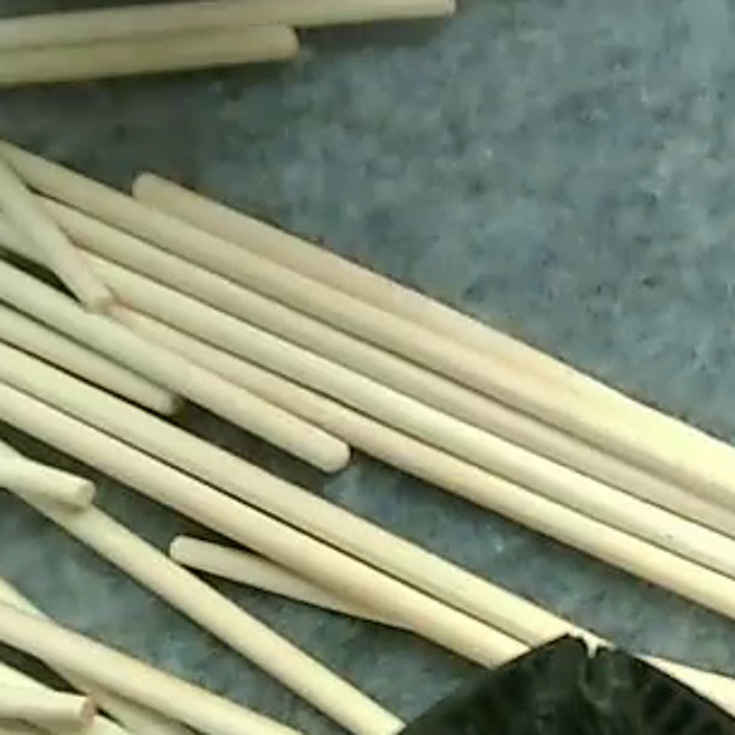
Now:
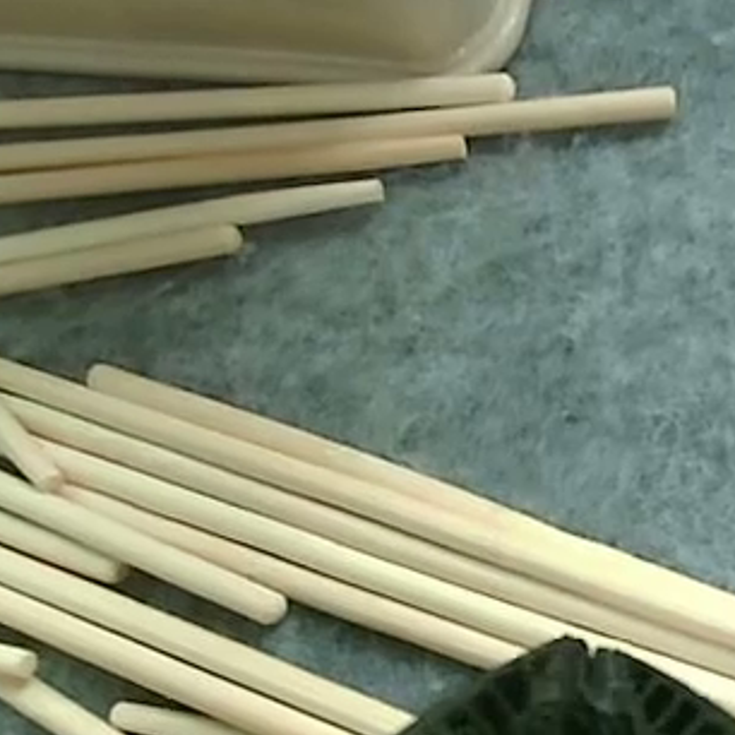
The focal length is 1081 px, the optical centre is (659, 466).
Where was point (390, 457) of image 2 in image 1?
[457, 305]
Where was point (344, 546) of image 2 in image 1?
[409, 397]
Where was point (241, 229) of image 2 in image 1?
[298, 32]
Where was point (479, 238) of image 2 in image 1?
[558, 67]
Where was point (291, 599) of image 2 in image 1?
[354, 447]
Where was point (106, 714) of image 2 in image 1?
[165, 548]
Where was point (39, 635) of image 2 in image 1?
[92, 461]
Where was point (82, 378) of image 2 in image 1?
[128, 187]
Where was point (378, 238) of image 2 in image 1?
[447, 56]
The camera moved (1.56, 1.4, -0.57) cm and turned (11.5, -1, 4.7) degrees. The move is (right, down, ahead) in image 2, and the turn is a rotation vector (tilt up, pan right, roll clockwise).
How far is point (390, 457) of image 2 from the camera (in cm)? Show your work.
In image 1: (457, 305)
Lens distortion: small
Corrected for the turn = (457, 305) rotated by (-11.5, 1, -4.7) degrees = (475, 539)
Disparity in x = 475 - 390 = 85 px
Pixels from centre = 475 - 659 = -184 px
Depth = (focal length * move right - pixels from centre * move ahead) / disparity = (1081 * 1.56 - (-184) * (-0.57)) / 85 = (1686.36 - 104.88) / 85 = 1581.48 / 85 = 18.6 cm
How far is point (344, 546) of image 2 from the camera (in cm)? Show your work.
In image 1: (409, 397)
Lens distortion: small
Corrected for the turn = (409, 397) rotated by (-11.5, 1, -4.7) degrees = (431, 635)
Disparity in y = 635 - 546 = 89 px
Pixels from centre = 635 - 466 = 169 px
Depth = (focal length * move down - pixels from centre * move ahead) / disparity = (1081 * 1.4 - 169 * (-0.57)) / 89 = (1513.4 - (-96.33)) / 89 = 1609.73 / 89 = 18.1 cm
